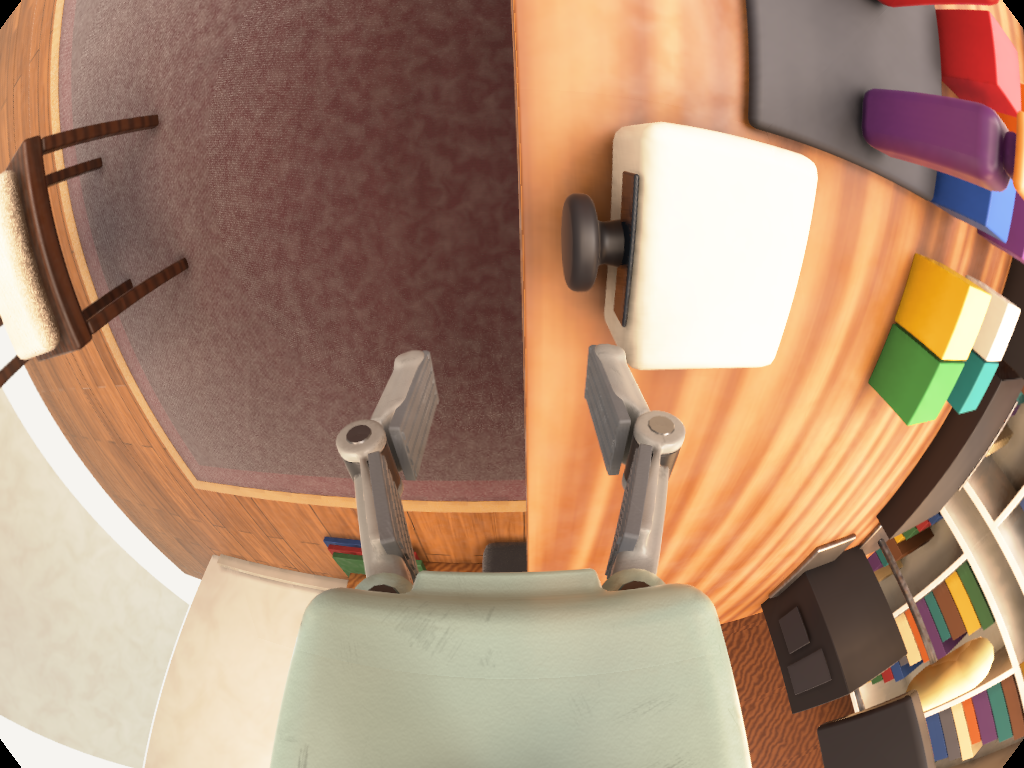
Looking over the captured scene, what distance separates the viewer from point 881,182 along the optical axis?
0.415ft

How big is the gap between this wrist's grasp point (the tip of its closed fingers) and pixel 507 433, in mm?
1124

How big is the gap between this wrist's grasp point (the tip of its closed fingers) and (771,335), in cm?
11.7

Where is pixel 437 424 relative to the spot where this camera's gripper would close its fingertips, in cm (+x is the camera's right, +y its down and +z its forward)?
(-24.7, 13.2, 108.8)

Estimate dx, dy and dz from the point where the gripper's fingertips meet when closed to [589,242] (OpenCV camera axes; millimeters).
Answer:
(27, -51, -15)

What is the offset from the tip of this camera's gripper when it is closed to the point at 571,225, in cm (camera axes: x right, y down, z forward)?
(2.2, -5.9, -1.2)

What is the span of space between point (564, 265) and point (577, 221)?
0.097ft

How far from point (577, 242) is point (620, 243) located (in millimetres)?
21

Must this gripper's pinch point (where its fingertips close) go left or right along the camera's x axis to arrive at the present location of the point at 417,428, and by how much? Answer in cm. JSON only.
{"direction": "left", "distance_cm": 3.1}

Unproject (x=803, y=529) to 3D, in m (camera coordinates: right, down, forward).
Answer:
(0.369, 0.184, 0.350)

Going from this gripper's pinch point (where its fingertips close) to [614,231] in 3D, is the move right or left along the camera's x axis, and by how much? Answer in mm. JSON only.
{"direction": "right", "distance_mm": 40}

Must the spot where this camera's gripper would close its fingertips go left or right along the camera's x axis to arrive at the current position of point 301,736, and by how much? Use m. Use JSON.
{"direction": "left", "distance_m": 0.028}

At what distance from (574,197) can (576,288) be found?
35 mm

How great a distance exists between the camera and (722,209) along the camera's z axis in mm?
108

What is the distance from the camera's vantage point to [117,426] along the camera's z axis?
1335 mm

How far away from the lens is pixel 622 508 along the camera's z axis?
9.4 centimetres

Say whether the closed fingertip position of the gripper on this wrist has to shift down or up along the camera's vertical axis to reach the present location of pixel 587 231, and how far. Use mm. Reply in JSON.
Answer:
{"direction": "up", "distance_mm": 55}

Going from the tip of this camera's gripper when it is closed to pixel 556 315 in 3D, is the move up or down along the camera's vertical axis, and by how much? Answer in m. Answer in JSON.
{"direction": "up", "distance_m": 0.038}

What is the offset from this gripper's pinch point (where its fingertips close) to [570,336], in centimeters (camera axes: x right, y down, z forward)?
(3.2, -2.8, 6.1)

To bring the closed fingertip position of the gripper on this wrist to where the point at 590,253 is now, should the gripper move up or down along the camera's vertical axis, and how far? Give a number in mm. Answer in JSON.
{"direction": "up", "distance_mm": 48}
